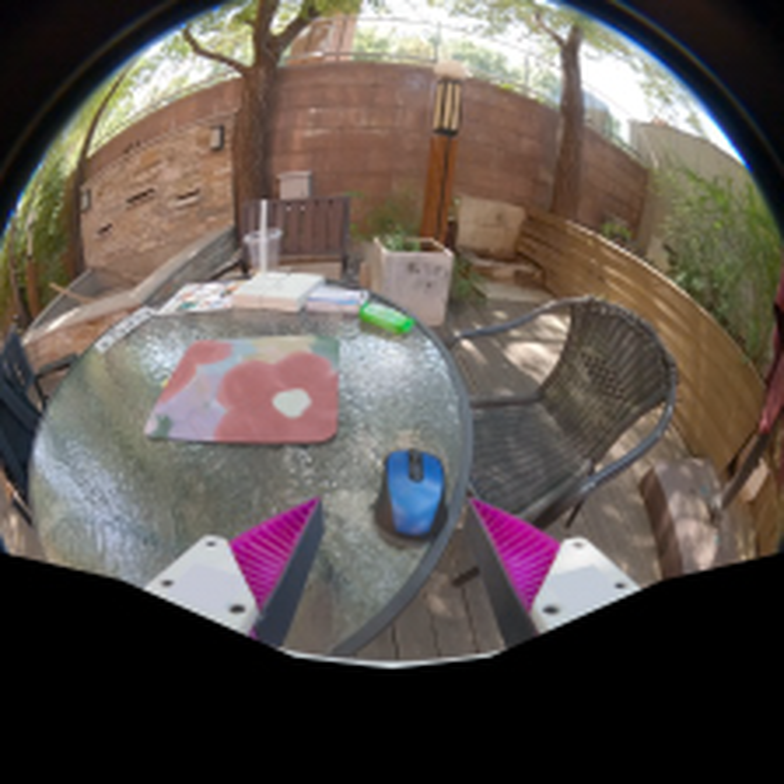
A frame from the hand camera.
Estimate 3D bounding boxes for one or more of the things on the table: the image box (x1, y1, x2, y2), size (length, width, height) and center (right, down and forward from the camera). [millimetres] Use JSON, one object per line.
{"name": "blue computer mouse", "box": [374, 448, 448, 539], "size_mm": [78, 60, 33], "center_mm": [15, 90, 258]}

